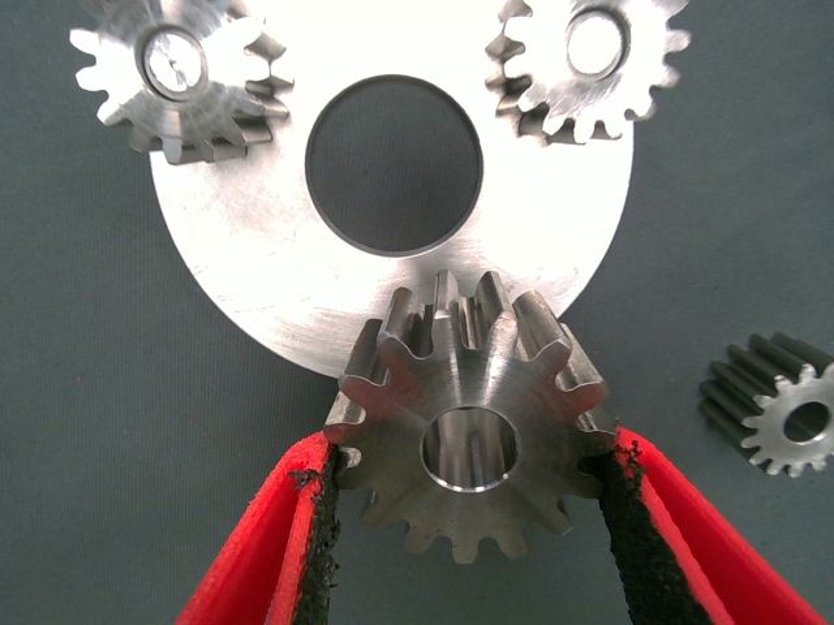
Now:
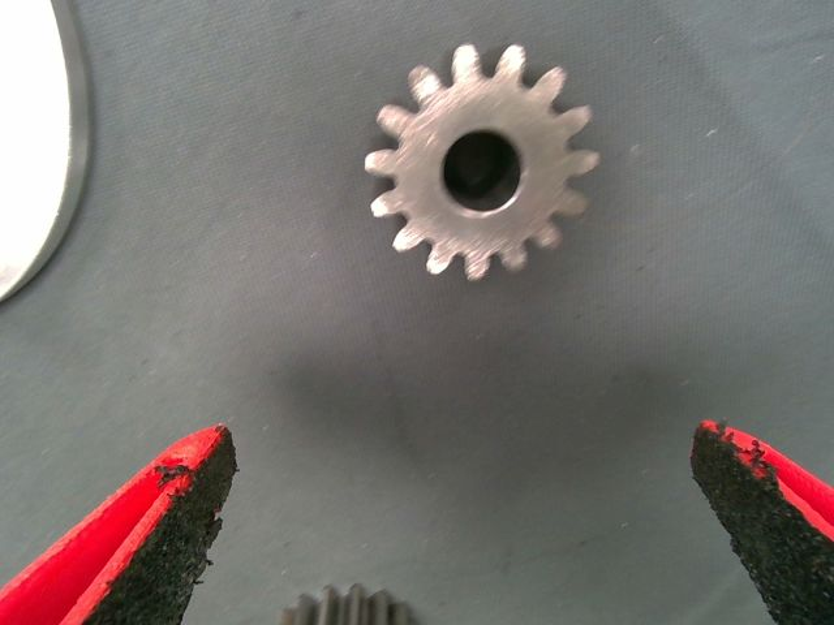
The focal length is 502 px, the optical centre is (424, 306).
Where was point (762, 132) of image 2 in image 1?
out of view
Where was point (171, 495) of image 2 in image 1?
on the gripper
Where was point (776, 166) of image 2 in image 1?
out of view
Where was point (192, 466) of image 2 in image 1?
on the gripper
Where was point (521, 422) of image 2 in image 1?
hidden
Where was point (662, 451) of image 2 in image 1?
hidden
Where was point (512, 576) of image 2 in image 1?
out of view
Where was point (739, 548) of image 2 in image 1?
on the gripper
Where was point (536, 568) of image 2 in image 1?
out of view
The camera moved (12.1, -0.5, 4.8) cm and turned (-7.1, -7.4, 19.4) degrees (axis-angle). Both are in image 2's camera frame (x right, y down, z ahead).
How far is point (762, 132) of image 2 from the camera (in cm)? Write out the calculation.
Match in image 1: out of view, so can't triangulate
Depth ≈ 11.1 cm
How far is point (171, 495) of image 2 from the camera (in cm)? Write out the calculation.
Match in image 1: it moves with the camera, so can't triangulate
Depth ≈ 7.5 cm
